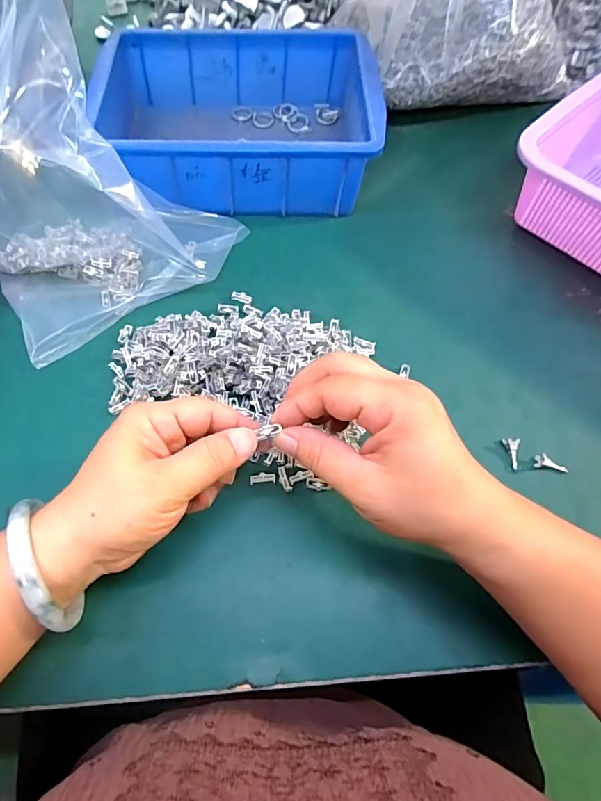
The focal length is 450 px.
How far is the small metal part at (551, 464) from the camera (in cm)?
30.2
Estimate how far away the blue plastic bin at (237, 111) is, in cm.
42.0
